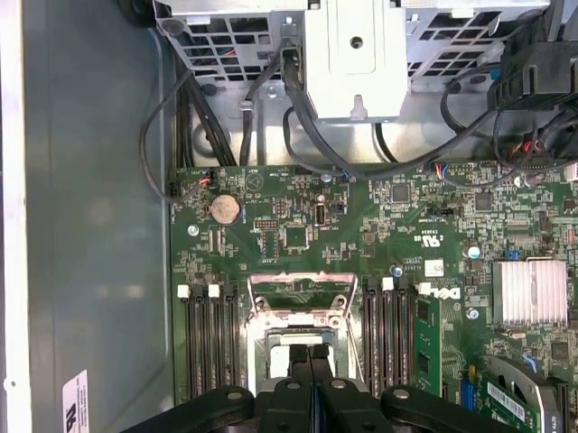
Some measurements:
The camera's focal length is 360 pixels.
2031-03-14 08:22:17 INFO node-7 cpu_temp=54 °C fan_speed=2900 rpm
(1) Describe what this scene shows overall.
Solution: The photo looks down into an open computer chassis with a large green motherboard full of chips, slots and connectors. Dark cables run across the top near metal drive cages, and a bare grey metal panel fills the left side. A black gripper reaches in from the bottom edge near the processor socket.
(2) How far does the green circuit board at pixel (x=289, y=207) lie from the point of view of this shot? Roughly is fine. Answer in a sentence.
Solution: The z-distance from the camera to the green circuit board at pixel (x=289, y=207) is 25 cm.
(3) Camera distance of the point at (x=243, y=381)? Roughly is fine. Answer in a sentence.
Solution: Seen from the camera, the point at (x=243, y=381) lies at a depth of 25 cm.
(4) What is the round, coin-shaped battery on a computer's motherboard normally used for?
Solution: It keeps the clock and basic settings powered when the computer is off.
(5) Would you say the point at (x=515, y=180) lies more than 10 cm from where the camera is? Write 1 for yes and 0 for no.
Solution: 1
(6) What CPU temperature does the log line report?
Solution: 54 °C
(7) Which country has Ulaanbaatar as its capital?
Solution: Mongolia
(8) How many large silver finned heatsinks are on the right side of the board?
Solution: Just one
